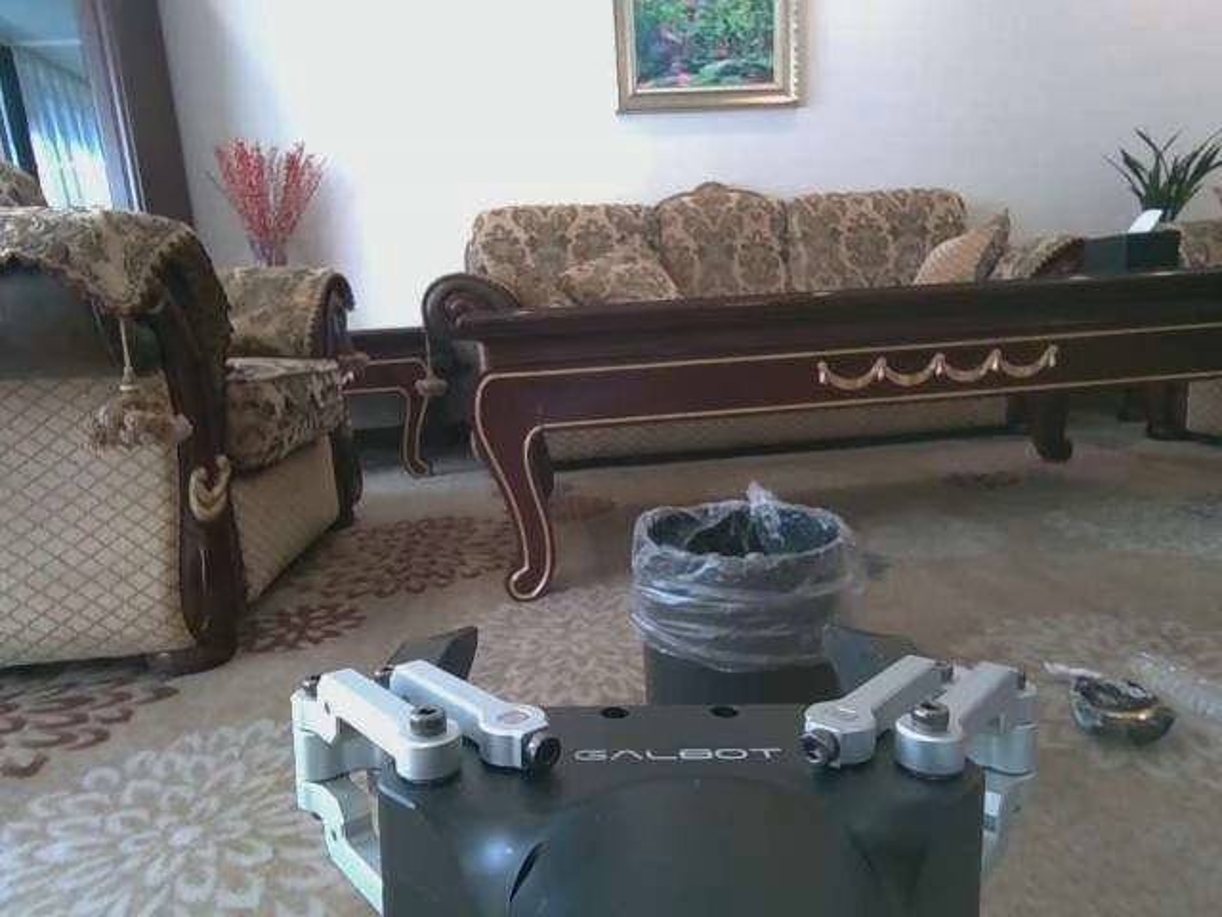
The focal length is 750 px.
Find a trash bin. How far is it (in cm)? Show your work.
Position in the image: (743, 598)
Edge pixels: (632, 593), (848, 593)
Span in the image = 848 - 632 = 216 px
True span ≈ 20.6 cm
Distance = focal length · true span / span in the image = 750 · 20.6 / 216 = 71.5 cm
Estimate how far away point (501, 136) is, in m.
3.147
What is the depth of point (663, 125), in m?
3.202
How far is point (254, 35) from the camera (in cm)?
297.9
